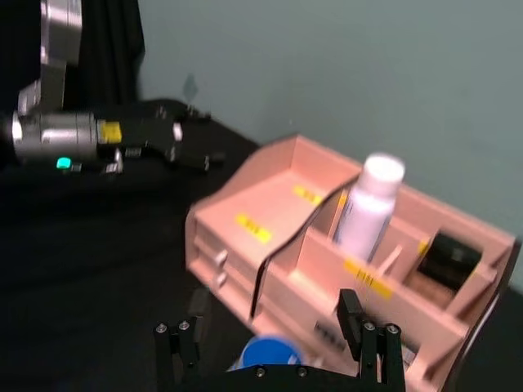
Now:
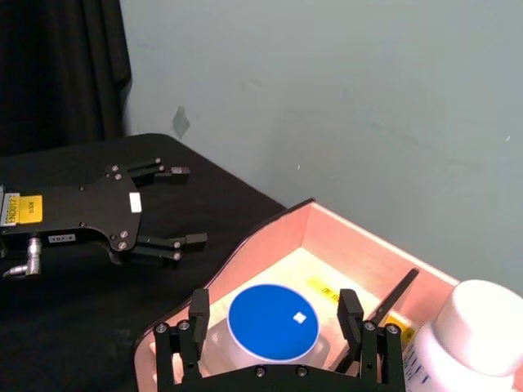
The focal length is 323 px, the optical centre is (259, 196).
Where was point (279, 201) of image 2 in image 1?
hidden
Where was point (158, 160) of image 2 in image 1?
[188, 108]
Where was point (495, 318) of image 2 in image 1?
[382, 169]
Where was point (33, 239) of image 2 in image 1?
[118, 150]
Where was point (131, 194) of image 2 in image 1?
[174, 126]
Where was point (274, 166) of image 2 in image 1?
[271, 122]
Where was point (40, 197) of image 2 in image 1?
[118, 123]
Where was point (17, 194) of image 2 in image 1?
[104, 120]
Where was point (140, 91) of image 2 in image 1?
[152, 61]
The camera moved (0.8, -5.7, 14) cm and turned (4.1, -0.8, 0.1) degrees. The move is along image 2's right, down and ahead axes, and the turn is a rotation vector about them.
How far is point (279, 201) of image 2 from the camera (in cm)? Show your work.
Match in image 1: hidden, so can't triangulate
Depth ≈ 57.8 cm
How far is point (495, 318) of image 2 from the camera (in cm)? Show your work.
Match in image 1: (382, 169)
Lens distortion: small
With the camera's turn undone = (382, 169) rotated by (-4.1, 0.8, -0.1) degrees = (387, 192)
Shift in y = 192 − 318 = -126 px
Pixels from centre = 192 − 196 = -4 px
Depth = (focal length × move down − pixels from centre × move ahead) / shift = (323 × (-5.7) − (-4) × 14) / (-126) = (-1841.1 − (-56)) / (-126) = -1785.1 / (-126) = 14.2 cm
